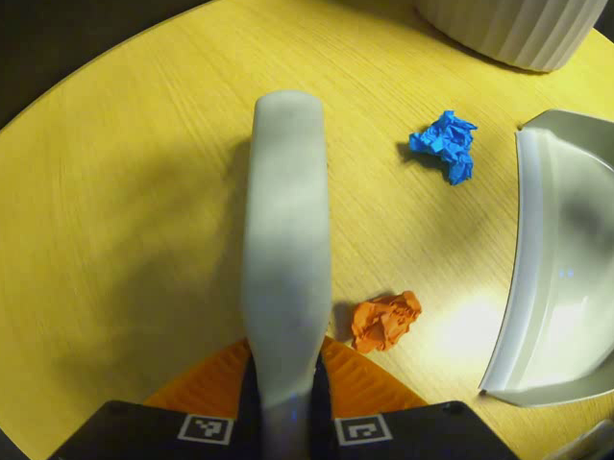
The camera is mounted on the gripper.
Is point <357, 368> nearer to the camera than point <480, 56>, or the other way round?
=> Point <357, 368>
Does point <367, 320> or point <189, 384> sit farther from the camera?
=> Point <367, 320>
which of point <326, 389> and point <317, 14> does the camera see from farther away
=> Point <317, 14>
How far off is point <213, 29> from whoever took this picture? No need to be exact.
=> About 234 millimeters
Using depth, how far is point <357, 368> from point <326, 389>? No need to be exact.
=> About 19 millimeters
